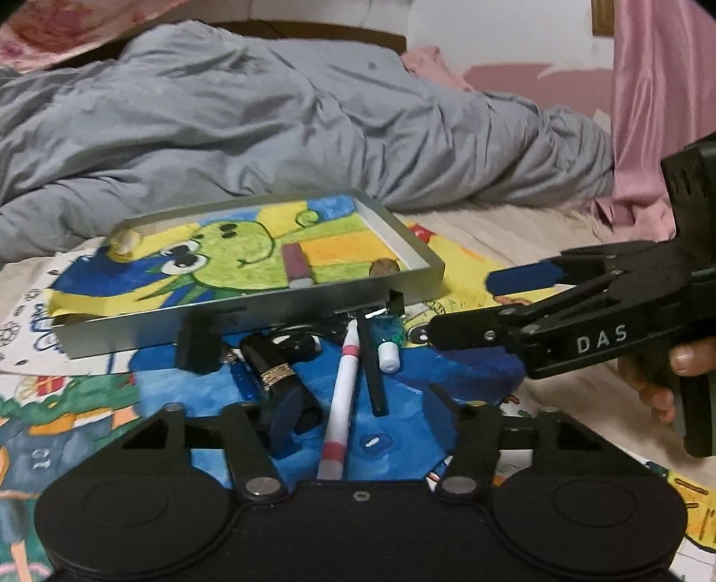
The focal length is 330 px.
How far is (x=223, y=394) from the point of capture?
20.2cm

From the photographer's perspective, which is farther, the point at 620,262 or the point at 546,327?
the point at 620,262

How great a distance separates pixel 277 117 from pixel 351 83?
19.8 centimetres

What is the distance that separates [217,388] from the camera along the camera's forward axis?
205 millimetres

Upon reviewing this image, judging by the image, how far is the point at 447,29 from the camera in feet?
3.29

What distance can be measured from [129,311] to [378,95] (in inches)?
21.23

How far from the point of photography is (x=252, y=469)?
63 mm

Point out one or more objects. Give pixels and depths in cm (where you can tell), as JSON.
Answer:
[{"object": "gold band", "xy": [273, 372]}, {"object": "white cap", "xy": [387, 349], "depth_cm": 22.5}, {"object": "silver tray", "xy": [251, 314], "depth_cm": 24.4}, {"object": "black stick", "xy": [374, 381], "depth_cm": 20.9}, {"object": "pink curtain", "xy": [662, 90]}, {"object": "purple tube", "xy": [296, 264], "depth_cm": 31.4}]

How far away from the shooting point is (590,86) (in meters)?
0.63

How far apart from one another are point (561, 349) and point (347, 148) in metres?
0.45

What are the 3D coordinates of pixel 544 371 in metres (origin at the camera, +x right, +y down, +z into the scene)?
(0.073, 0.025, 0.117)

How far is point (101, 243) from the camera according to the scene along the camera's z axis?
0.31 metres

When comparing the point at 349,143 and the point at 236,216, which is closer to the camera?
the point at 236,216

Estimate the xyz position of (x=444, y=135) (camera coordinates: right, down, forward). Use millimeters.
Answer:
(132, -274, 473)

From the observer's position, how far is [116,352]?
221 mm

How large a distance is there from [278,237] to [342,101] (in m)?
0.34

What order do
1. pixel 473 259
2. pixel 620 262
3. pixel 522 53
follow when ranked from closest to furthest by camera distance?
pixel 620 262, pixel 473 259, pixel 522 53

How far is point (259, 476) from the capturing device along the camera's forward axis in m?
0.06
